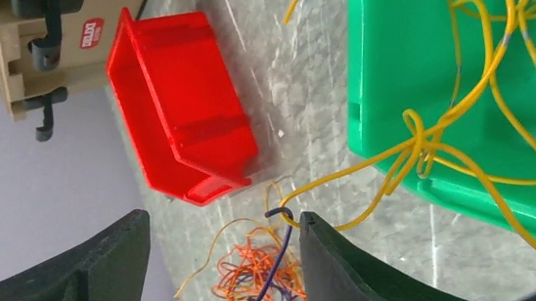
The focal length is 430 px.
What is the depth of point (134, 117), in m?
0.45
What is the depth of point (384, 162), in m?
0.17
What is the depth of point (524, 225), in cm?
15.5
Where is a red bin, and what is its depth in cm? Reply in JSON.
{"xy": [187, 121], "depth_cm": 35.8}
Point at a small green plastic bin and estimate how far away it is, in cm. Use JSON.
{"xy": [403, 64], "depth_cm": 16.0}
